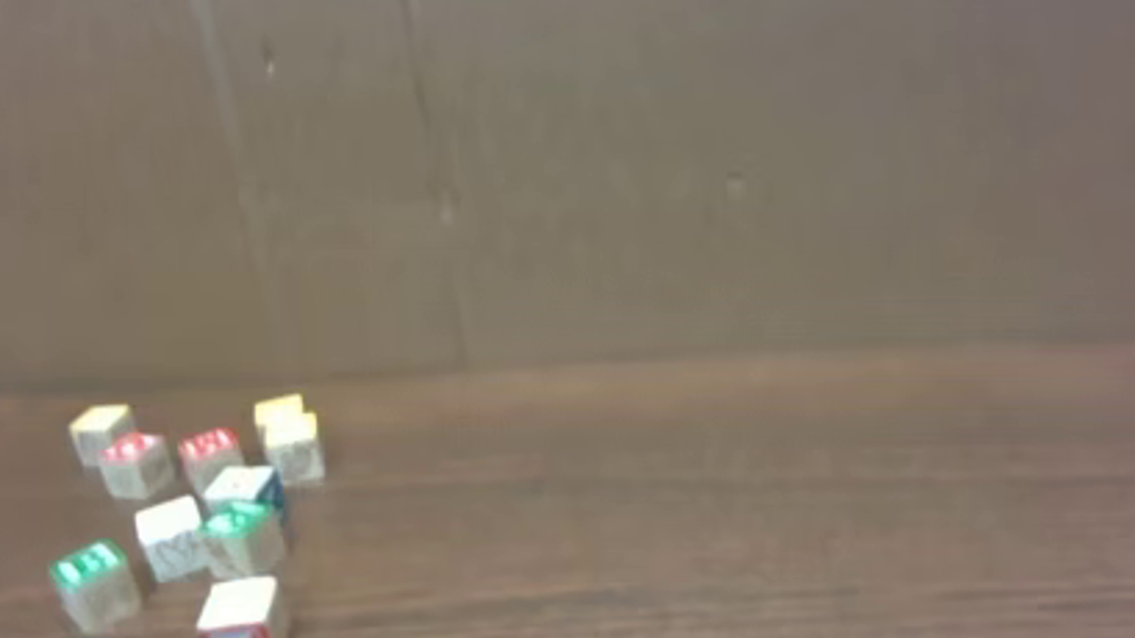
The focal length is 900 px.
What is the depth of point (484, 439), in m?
0.561
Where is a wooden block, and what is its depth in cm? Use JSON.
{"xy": [137, 472], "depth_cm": 54.5}
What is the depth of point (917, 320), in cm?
57.7
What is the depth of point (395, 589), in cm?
43.6
